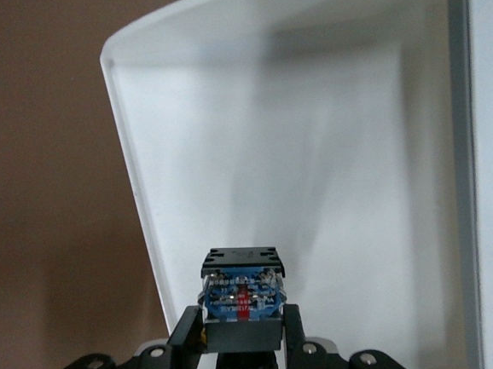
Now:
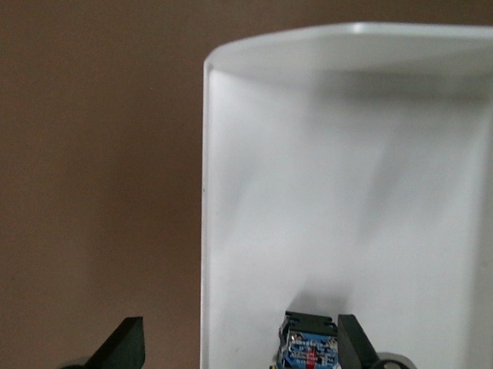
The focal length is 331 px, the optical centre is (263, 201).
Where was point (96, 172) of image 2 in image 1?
[31, 177]
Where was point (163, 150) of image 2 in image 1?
[97, 141]
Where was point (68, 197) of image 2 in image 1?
[7, 208]
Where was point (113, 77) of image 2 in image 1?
[26, 72]
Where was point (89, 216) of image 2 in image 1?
[34, 224]
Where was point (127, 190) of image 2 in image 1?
[68, 190]
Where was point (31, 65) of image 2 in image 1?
out of view
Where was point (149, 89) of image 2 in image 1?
[68, 78]
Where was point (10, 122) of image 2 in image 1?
out of view
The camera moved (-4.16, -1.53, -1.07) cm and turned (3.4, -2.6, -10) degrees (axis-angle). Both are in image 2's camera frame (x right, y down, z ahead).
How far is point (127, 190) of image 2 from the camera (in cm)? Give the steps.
In image 1: (68, 190)
Lens distortion: small
Corrected for the turn = (68, 190) rotated by (-3.4, 2.6, 10) degrees = (91, 178)
Parallax in x = 91 - 127 = -36 px
Pixels from centre = 91 - 263 = -172 px
Depth = (focal length * move right - pixels from centre * move ahead) / parallax = (331 * (-4.16) - (-172) * (-1.07)) / (-36) = (-1376.96 - 184.04) / (-36) = -1561 / (-36) = 43.4 cm
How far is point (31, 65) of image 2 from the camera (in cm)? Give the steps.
In image 1: out of view, so can't triangulate
Estimated depth ~ 40.2 cm
